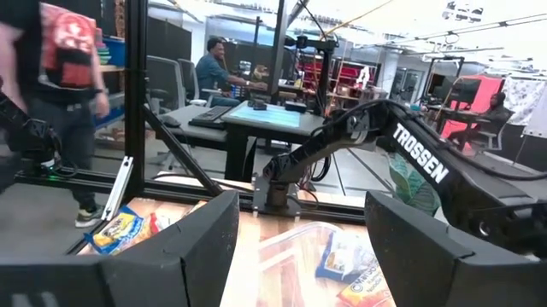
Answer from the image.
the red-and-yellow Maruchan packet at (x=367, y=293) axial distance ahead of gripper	251 millimetres
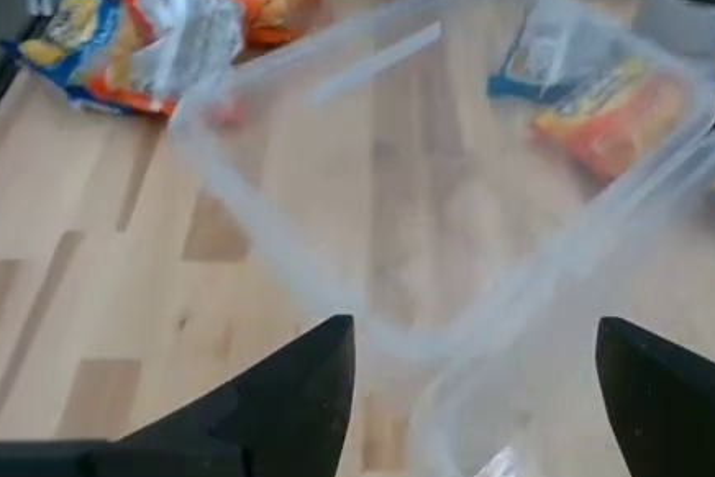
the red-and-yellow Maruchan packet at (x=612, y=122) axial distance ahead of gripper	349 millimetres
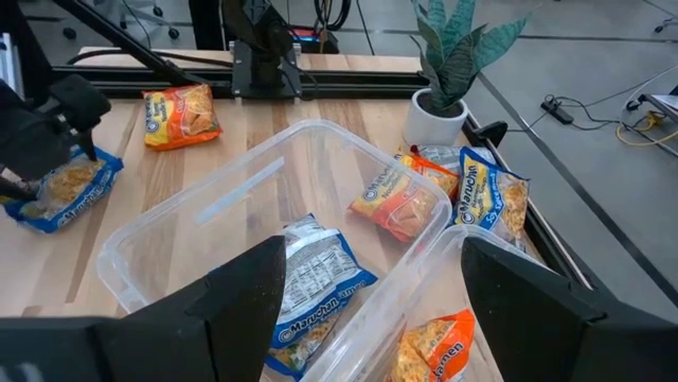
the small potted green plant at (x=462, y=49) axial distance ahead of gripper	416 millimetres
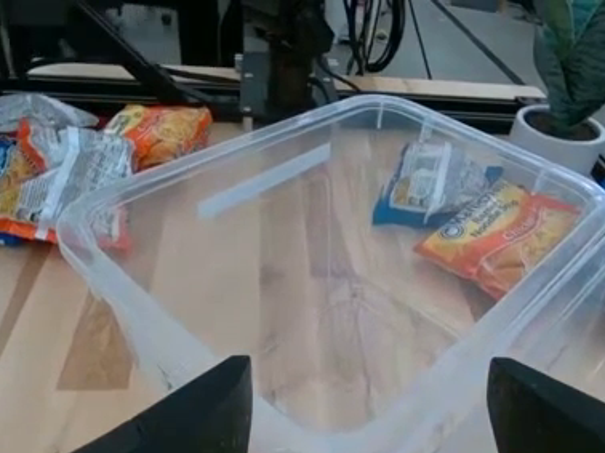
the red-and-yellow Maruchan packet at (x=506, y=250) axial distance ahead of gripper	295 millimetres
